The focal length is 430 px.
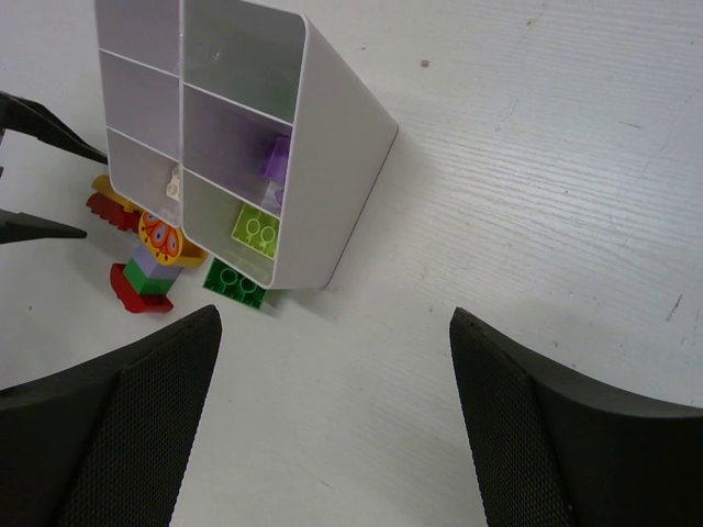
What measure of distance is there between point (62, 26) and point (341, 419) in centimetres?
58.3

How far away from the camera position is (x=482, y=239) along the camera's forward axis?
29.0cm

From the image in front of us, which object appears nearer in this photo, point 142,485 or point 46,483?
point 46,483

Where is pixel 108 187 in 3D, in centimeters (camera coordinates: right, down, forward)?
(-24.0, -8.2, 42.1)

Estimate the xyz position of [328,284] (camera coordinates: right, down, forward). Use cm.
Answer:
(-1.8, 1.2, 34.0)

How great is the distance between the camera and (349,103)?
0.256m

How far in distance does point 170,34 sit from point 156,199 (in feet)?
0.444

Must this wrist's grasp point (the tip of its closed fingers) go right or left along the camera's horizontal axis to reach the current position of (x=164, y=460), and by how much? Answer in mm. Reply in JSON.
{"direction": "left", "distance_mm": 41}

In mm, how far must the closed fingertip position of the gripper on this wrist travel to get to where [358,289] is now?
180

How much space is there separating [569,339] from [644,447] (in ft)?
0.765

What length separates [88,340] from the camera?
18.45 inches

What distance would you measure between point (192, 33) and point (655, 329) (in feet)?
1.055

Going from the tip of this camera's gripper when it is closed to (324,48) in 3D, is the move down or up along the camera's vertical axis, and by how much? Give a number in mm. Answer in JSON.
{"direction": "up", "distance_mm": 129}

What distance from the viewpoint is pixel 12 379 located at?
53.0 centimetres

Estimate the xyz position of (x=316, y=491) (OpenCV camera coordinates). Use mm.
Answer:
(-27, 173, 333)

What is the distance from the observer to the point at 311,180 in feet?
0.845

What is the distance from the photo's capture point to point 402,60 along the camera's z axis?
0.324 meters

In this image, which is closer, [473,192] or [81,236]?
[473,192]

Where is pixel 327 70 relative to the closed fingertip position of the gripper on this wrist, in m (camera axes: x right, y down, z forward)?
(-0.006, -0.122, 0.077)

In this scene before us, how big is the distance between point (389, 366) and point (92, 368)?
24.3 centimetres

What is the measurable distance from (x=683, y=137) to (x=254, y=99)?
0.276 meters

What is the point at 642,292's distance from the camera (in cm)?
24.8

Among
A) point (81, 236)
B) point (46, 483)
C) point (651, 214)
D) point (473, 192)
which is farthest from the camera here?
point (81, 236)

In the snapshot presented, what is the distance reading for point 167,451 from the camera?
0.356 feet

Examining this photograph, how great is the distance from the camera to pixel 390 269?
1.044ft

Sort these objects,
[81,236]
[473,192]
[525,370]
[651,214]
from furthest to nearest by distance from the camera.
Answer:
[81,236] > [473,192] > [651,214] > [525,370]

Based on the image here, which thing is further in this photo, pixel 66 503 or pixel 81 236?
pixel 81 236
